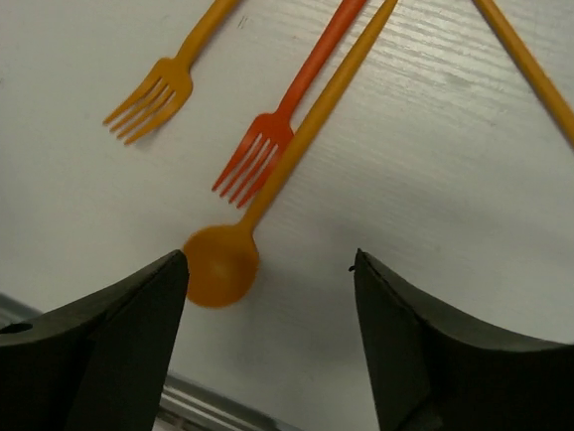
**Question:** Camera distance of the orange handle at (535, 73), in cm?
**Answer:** Somewhere near 16.2 centimetres.

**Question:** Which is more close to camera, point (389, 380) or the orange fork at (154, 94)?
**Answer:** The nearer one is point (389, 380).

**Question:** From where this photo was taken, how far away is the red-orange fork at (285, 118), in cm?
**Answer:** Depth: 18.7 centimetres.

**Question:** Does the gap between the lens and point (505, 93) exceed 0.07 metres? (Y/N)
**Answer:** Y

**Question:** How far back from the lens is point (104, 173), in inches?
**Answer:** I'd estimate 8.5 inches.

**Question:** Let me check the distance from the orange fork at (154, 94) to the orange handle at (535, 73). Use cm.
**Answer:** approx 17.5 centimetres

